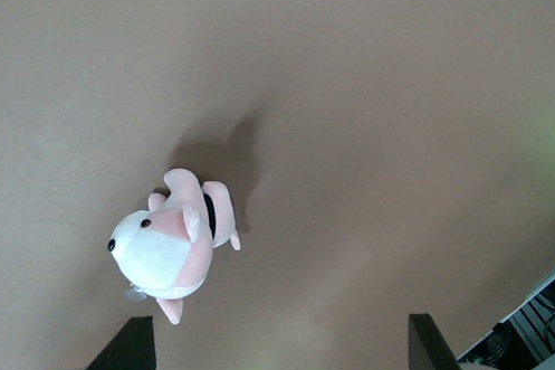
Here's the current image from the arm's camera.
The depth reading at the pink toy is 18.1 inches.
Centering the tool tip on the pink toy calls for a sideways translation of 5.6 inches to the left.
